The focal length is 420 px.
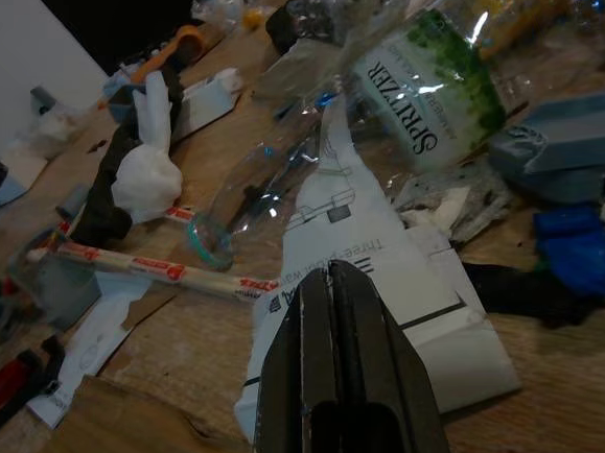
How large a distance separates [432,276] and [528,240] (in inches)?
1.98

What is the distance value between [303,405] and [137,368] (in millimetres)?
161

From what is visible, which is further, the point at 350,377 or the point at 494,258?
the point at 494,258

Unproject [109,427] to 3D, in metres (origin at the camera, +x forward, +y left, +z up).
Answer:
(0.182, 0.082, -0.085)

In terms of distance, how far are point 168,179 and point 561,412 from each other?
0.828 ft

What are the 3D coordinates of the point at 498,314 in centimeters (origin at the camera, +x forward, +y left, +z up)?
(13.5, -6.2, -2.8)

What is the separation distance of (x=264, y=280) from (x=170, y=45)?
539 mm

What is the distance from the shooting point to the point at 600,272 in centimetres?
11.8

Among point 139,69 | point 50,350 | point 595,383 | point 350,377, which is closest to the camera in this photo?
point 350,377

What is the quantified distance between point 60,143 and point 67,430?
61.5 centimetres

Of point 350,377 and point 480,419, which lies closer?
point 350,377

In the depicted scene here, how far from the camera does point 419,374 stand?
0.235ft

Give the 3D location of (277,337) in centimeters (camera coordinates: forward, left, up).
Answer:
(8.5, 0.5, -2.2)

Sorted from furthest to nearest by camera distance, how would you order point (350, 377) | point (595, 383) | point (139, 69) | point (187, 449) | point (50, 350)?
point (139, 69)
point (50, 350)
point (187, 449)
point (595, 383)
point (350, 377)

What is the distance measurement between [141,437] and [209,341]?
0.146ft

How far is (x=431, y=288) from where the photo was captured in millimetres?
114

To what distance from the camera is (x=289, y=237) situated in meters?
0.16

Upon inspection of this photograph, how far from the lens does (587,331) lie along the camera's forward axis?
0.388 feet

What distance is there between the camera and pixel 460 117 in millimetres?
159

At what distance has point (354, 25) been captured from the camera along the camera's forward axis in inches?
10.28

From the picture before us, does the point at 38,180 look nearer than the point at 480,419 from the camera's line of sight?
No

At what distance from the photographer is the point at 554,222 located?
0.13 meters

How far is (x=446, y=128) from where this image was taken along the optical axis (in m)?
0.16
